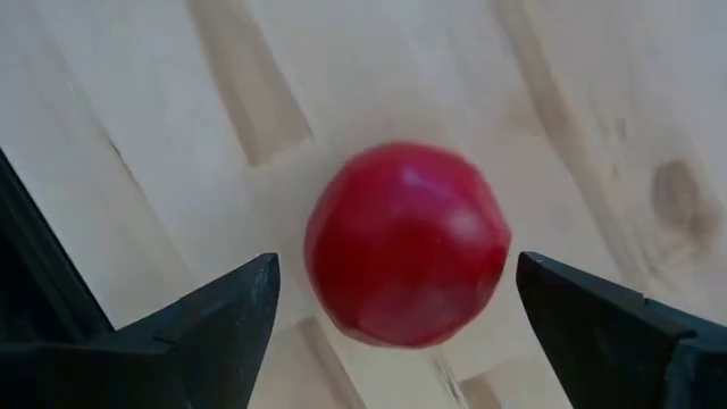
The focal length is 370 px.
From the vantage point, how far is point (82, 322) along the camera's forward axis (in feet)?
0.557

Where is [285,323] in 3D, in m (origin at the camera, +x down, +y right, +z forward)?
(0.052, -0.038, 0.164)

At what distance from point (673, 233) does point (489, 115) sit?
0.086m

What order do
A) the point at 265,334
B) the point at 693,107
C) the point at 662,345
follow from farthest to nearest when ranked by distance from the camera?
the point at 693,107
the point at 265,334
the point at 662,345

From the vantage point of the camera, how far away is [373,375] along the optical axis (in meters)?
0.165

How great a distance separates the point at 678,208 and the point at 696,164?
0.018m

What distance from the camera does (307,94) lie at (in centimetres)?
14.7

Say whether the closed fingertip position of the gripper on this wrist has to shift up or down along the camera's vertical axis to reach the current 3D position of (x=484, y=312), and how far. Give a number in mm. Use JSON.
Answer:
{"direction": "down", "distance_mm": 27}

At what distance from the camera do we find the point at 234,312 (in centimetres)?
7.6

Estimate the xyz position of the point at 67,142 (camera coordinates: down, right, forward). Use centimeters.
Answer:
(-2.8, -13.3, 16.0)

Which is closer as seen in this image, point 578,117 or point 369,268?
point 369,268

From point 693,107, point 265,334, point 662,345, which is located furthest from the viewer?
point 693,107

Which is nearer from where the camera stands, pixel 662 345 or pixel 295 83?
pixel 662 345

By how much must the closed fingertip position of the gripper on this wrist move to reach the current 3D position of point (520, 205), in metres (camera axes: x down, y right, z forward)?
(-0.019, 0.049, 0.037)

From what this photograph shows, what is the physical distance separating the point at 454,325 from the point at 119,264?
153 millimetres

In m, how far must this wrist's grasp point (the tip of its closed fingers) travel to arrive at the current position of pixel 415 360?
0.073

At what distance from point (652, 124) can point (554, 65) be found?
0.043 meters

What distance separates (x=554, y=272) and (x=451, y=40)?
0.308 feet

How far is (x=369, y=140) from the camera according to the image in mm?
148

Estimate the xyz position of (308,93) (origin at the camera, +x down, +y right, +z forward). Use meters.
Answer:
(-0.045, -0.025, 0.147)

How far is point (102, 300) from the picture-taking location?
0.561 ft

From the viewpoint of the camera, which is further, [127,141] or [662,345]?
[127,141]

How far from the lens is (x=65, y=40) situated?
6.02 inches

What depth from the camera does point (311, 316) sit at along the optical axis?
16.3cm

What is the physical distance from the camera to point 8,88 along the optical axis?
159 millimetres

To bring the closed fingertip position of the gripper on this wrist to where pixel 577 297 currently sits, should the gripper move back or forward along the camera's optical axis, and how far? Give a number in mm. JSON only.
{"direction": "back", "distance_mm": 29}

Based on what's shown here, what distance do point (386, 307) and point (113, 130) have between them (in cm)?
14.2
